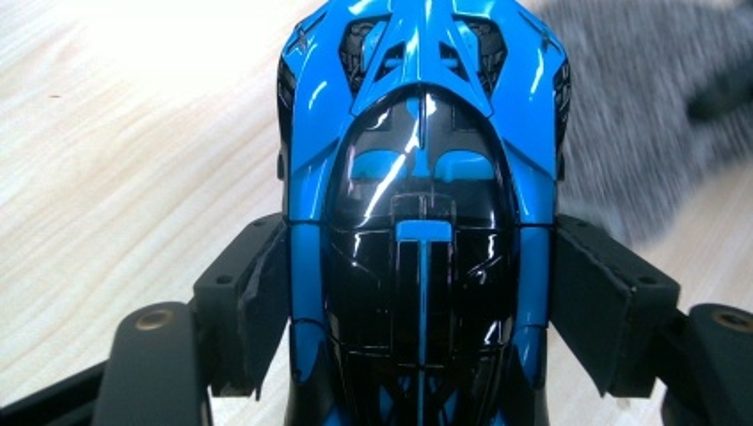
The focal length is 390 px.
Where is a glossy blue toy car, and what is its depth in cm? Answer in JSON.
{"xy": [425, 84], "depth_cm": 8.0}
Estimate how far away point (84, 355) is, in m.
0.169
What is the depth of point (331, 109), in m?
0.081
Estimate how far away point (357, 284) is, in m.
0.076
